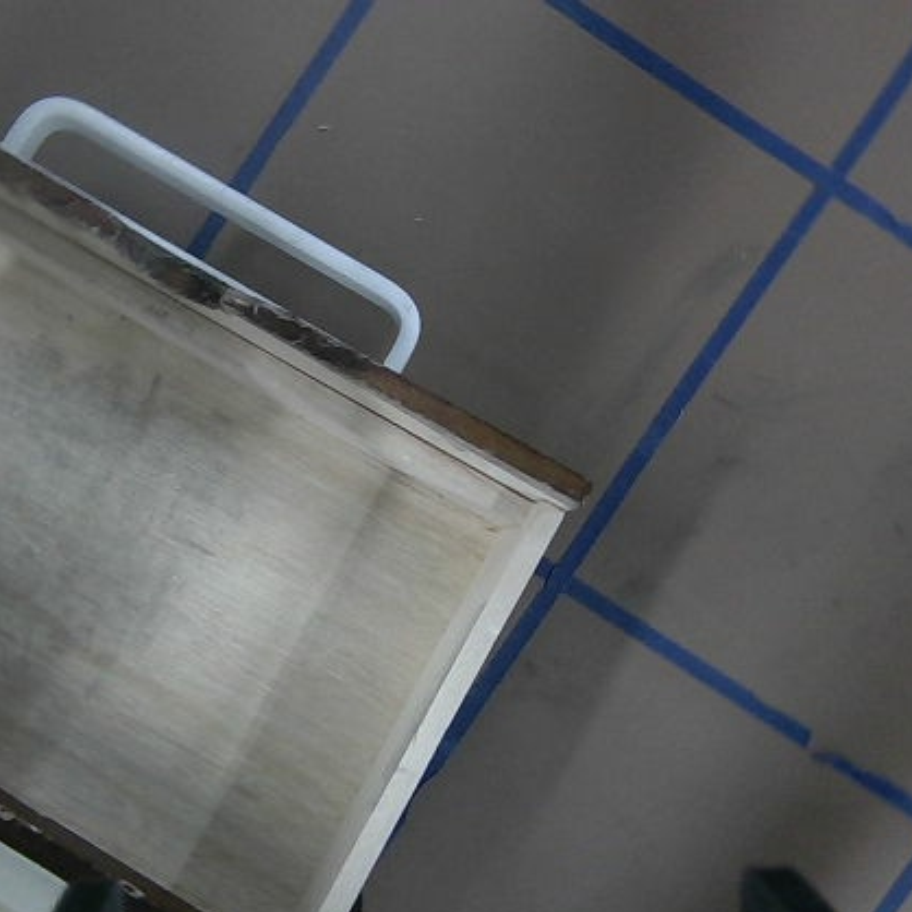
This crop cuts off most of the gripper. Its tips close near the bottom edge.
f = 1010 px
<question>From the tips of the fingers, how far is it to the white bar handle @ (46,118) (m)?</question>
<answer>0.32 meters</answer>
